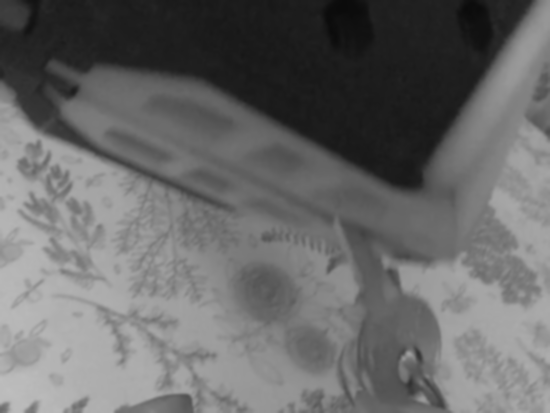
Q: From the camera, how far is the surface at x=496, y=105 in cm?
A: 5.9 centimeters
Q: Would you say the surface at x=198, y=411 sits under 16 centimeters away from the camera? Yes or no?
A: No
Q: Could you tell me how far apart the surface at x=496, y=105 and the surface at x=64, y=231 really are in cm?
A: 27.8 centimeters
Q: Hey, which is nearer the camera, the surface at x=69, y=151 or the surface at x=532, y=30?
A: The surface at x=532, y=30
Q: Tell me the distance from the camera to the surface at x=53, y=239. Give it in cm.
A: 29.1 centimeters
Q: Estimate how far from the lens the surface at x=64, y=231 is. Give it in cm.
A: 29.7 centimeters
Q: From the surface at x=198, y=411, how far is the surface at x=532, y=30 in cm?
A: 23.6 centimeters
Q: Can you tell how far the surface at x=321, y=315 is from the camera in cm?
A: 31.4 centimeters
